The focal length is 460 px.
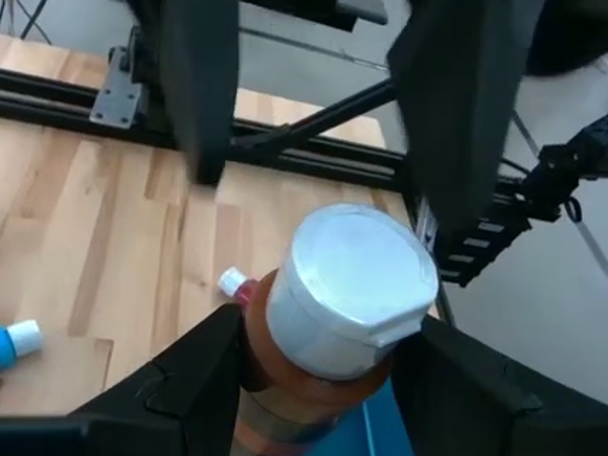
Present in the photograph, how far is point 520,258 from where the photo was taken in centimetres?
203.2

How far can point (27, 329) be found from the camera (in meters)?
0.36

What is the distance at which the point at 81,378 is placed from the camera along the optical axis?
375 mm

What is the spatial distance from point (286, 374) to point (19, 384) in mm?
368

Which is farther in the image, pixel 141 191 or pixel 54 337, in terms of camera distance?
pixel 141 191

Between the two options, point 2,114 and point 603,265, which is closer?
point 2,114

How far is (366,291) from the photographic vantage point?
0.259 feet

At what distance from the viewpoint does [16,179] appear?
0.49 metres

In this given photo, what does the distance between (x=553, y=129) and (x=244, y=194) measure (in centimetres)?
291.9

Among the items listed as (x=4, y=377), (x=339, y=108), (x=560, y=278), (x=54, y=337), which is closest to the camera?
(x=4, y=377)

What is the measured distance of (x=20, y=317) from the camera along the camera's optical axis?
39.1 centimetres

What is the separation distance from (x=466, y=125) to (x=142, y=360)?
1.281 feet

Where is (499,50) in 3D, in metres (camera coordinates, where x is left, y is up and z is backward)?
(-0.034, 0.031, -0.084)

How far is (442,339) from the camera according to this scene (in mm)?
85

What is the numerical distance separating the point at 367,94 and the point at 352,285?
1.726 feet

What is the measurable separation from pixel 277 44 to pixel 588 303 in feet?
6.60

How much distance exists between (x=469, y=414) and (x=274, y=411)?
1.57 inches

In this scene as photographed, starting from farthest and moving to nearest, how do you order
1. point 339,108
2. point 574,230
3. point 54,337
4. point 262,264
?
1. point 574,230
2. point 339,108
3. point 262,264
4. point 54,337

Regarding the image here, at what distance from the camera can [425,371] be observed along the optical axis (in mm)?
84

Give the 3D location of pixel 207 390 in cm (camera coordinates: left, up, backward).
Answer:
(1.5, -2.5, -6.8)

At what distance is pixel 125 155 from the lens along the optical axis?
0.56m

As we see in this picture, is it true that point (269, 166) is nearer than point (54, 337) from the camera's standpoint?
No

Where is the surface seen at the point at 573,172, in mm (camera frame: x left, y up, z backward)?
(-389, 81, -692)
